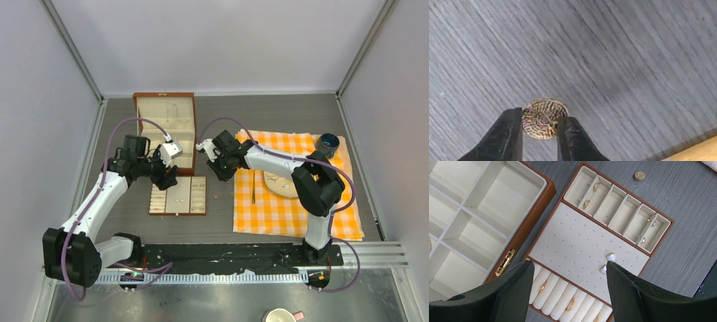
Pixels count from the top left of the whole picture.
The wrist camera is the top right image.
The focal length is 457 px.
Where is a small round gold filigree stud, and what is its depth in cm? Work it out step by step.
Position in the image: (545, 117)
Opposite edges: (531, 137), (553, 100)
Apparent span = √((553 - 531)² + (137 - 100)²) = 43 px
Physical span ≈ 1.5 cm
Distance = focal length · physical span / apparent span = 457 · 1.5 / 43 = 15.9 cm
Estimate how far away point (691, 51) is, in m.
0.168
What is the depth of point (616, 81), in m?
0.174
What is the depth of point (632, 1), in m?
0.162
